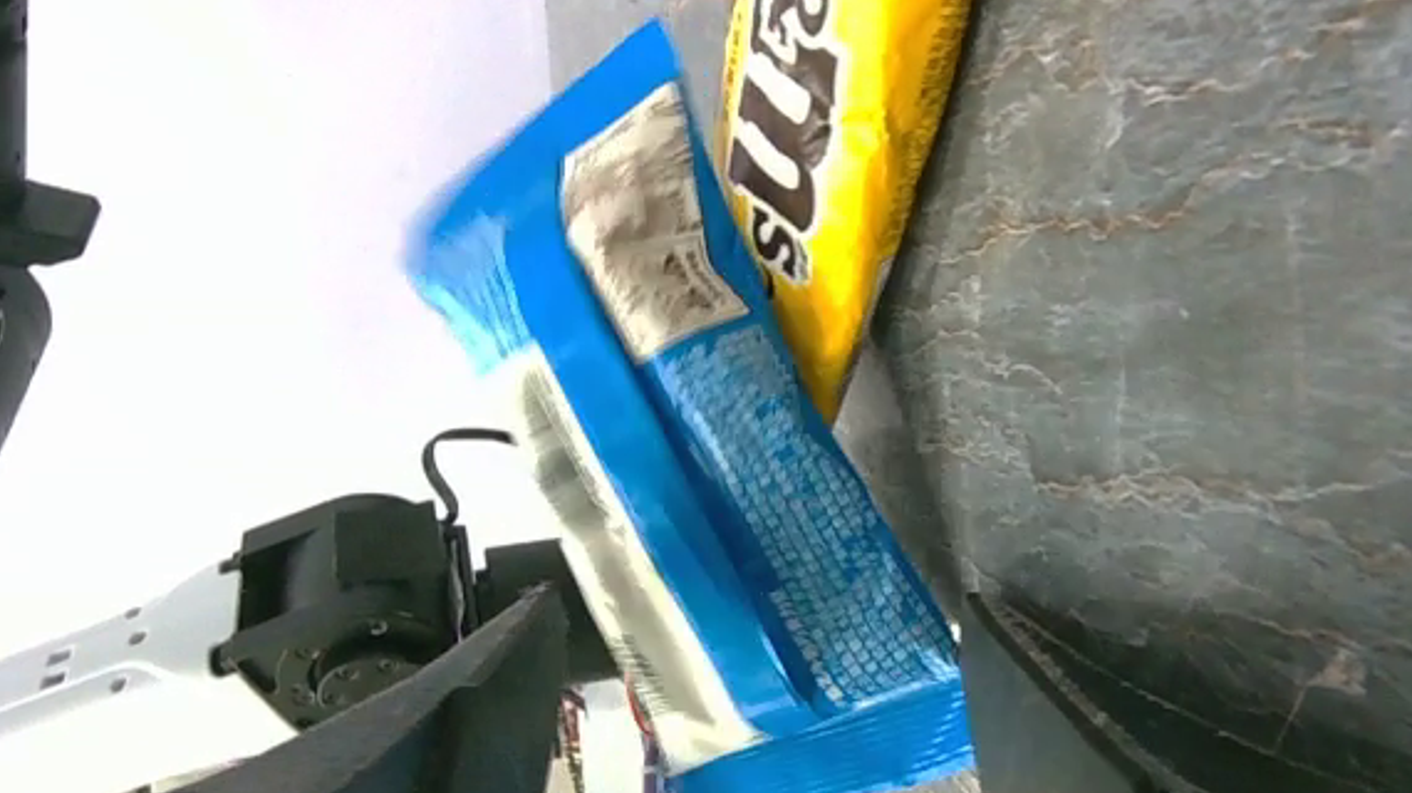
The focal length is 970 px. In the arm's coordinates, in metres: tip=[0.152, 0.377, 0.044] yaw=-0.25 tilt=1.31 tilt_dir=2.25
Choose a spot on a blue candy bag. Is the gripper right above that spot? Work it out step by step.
Blue candy bag: pixel (779, 640)
Spot straight below the gripper: (807, 605)
Gap right in the image ≈ -0.003 m
Gap up in the image ≈ -0.006 m
Image right, in the arm's axes = (cos(yaw), sin(yaw)) = (cos(-0.25), sin(-0.25)) = (0.969, -0.247)
Image up, in the arm's axes = (-sin(yaw), cos(yaw)) = (0.247, 0.969)
Move = gap right × image right + gap up × image up = -0.003 × (0.969, -0.247) + (-0.006) × (0.247, 0.969) = (-0.004, -0.005) m
Target = tip + move = (0.152, 0.377) + (-0.004, -0.005) = (0.148, 0.372) m
Distance to move = √((-0.004)² + (-0.005)²) = 0.006 m
Lined up (within 0.02 m)? 0.006 < 0.02, so yes
